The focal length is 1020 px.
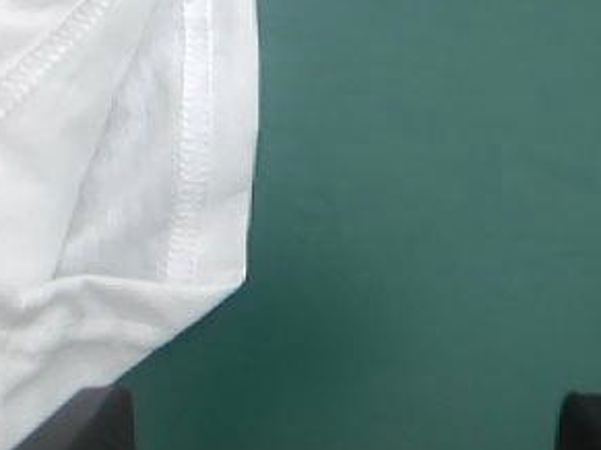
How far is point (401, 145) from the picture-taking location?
264mm

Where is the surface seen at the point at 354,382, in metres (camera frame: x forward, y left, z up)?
(0.262, -0.014, -0.040)

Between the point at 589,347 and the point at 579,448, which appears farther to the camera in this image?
the point at 589,347

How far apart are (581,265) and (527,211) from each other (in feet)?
0.07

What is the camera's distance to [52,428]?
4.21 inches

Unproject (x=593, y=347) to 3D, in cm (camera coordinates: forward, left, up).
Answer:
(26.8, -7.7, -3.2)

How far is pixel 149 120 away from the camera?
0.841 ft

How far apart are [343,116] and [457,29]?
0.125 feet

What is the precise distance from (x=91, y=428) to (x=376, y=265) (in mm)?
163

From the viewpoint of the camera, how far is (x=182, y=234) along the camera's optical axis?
0.847 feet

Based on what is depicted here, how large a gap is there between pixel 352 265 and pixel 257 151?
0.125ft

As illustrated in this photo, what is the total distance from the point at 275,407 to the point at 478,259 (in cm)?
6.5

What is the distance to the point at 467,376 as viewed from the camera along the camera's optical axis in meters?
0.27

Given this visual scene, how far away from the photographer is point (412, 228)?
0.26 m

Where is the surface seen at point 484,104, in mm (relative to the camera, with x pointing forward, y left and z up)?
(266, -48, 32)

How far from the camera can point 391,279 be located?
263 mm

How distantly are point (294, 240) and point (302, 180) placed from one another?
0.02 metres

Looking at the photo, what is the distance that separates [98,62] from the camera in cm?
25.2

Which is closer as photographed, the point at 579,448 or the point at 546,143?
the point at 579,448

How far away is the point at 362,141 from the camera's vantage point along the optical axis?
26.3 centimetres

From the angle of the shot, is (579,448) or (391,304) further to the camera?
(391,304)
